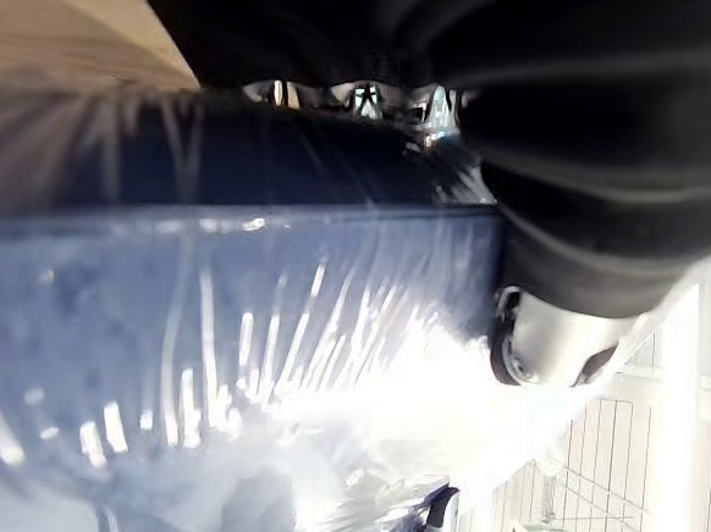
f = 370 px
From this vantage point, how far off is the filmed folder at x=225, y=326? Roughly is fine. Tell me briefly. Close to 77 mm.
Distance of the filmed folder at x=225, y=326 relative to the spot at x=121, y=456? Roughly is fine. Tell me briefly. Somewhere around 34 mm.
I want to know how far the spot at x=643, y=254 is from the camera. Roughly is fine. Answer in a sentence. It's 62 mm away.
